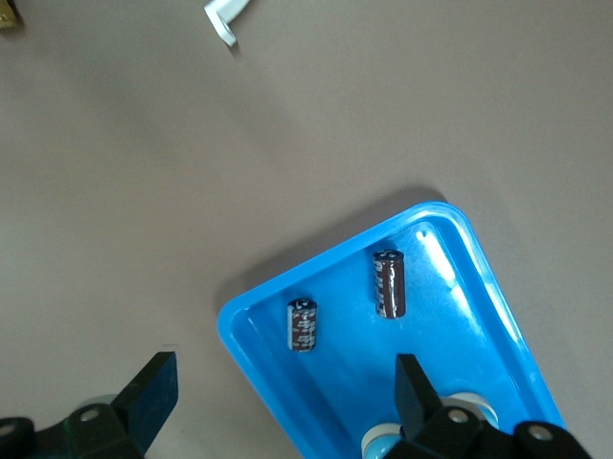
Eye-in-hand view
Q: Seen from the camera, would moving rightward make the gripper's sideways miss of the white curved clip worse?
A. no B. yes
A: B
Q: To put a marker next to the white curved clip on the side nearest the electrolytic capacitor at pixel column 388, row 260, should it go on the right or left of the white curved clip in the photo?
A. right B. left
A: A
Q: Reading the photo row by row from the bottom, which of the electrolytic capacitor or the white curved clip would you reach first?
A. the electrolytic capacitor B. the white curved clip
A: A
